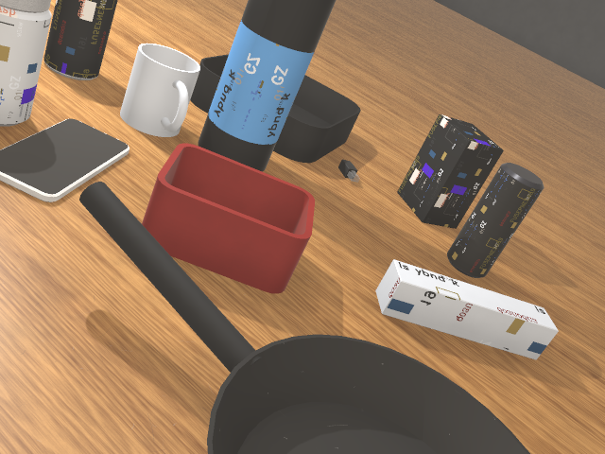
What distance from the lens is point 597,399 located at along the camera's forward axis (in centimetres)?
62.6

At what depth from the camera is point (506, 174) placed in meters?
0.694

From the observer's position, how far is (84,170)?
1.929 ft

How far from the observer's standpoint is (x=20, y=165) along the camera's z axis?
1.816ft

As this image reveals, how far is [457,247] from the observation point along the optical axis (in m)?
0.745

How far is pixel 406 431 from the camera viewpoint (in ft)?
1.536

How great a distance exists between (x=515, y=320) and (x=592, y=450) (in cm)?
13.1

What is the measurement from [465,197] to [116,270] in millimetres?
493

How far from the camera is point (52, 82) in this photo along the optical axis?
2.425 feet

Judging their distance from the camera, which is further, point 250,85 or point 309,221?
point 250,85

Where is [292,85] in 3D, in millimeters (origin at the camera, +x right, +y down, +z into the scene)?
(-11, -157, 700)

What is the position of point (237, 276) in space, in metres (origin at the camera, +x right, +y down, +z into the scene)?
(-0.056, 0.043, 0.549)

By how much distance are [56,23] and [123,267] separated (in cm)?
38.8

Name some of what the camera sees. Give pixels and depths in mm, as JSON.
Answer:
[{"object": "mug", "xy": [159, 90], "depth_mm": 700}]

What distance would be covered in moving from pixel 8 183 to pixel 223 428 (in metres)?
0.306

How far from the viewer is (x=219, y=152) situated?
2.382 ft

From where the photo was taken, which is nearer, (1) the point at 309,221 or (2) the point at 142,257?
(2) the point at 142,257
